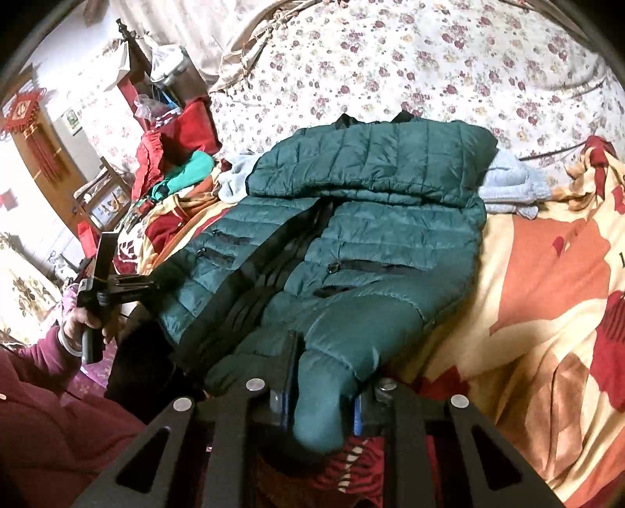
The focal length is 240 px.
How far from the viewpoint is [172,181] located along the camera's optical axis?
0.679 m

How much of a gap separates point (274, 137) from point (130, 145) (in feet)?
4.175

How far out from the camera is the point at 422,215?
282 millimetres

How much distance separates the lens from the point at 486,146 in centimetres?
26.8

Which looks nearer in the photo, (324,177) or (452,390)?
(452,390)

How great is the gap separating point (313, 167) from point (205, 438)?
1.322ft

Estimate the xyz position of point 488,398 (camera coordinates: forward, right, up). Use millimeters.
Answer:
(139, 141, -99)

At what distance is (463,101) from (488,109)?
57mm

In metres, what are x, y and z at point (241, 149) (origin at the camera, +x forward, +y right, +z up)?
(0.748, -0.263, 0.454)

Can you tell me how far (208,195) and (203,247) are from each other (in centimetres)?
34.6

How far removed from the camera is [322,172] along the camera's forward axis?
365mm

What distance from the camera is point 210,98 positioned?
767 millimetres

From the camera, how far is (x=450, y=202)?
0.882ft

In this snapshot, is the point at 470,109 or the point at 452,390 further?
the point at 470,109

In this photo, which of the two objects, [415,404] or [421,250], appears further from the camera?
[421,250]

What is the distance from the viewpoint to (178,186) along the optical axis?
667 millimetres

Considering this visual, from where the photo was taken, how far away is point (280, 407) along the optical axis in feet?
0.230
